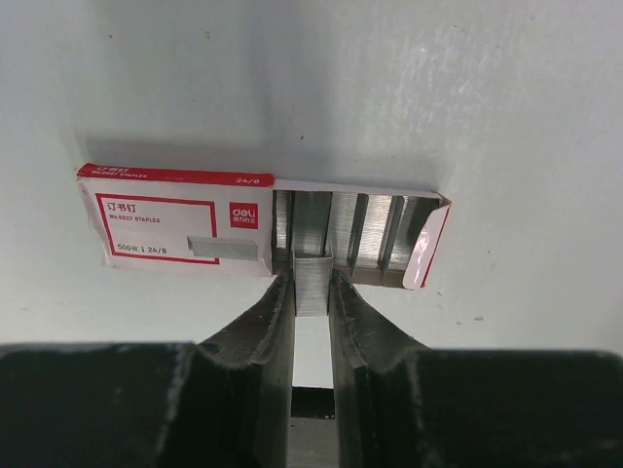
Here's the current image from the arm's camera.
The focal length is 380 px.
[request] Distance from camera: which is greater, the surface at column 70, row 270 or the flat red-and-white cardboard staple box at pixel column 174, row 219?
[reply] Comparing how far the surface at column 70, row 270 and the flat red-and-white cardboard staple box at pixel column 174, row 219 are from the camera, the farther is the surface at column 70, row 270.
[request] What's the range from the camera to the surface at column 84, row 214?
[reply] The camera sees the surface at column 84, row 214 at a depth of 14.8 centimeters.
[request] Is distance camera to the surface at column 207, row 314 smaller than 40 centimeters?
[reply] Yes.
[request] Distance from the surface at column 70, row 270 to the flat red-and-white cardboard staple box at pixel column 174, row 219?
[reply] The surface at column 70, row 270 lies at a distance from the flat red-and-white cardboard staple box at pixel column 174, row 219 of about 6.7 centimeters.
